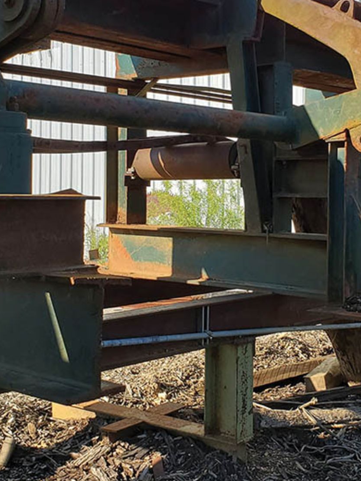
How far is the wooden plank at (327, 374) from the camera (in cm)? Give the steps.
Endpoints: (304, 382), (341, 369)
True span ≈ 32.2 cm
Span in pixels = √((341 - 304)² + (382 - 369)²) = 39 px
Focal length ≈ 700 px
Depth = focal length × true span / span in pixels = 700 × 32.2 / 39 = 577.9 cm
